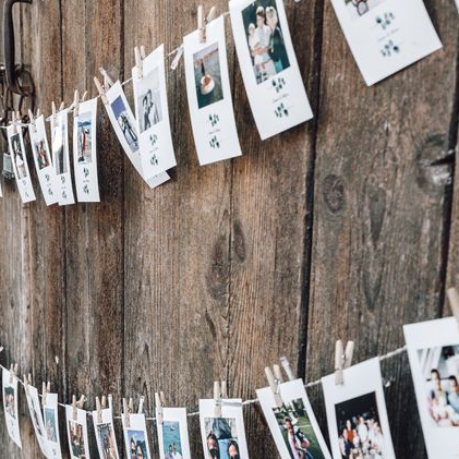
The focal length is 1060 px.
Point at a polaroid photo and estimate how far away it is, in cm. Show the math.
Pixel: (210, 94)
Edges: (206, 25), (217, 160)
Size in the image = sqrt((217 - 206)**2 + (160 - 25)**2) = 135 px
True size ~ 13.6 cm
Distance from the camera = focal length * true size / size in the image = 1060 * 13.6 / 135 = 106.8 cm
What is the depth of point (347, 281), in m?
0.970
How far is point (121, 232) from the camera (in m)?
1.355
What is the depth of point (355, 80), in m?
0.936
